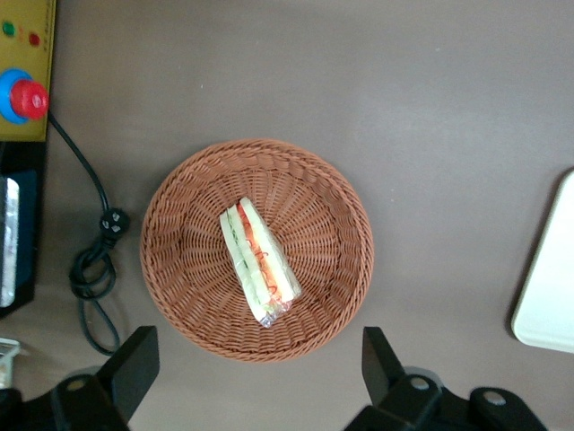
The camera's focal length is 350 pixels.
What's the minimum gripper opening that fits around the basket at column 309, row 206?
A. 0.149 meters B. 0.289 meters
B
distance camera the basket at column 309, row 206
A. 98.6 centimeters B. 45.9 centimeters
B
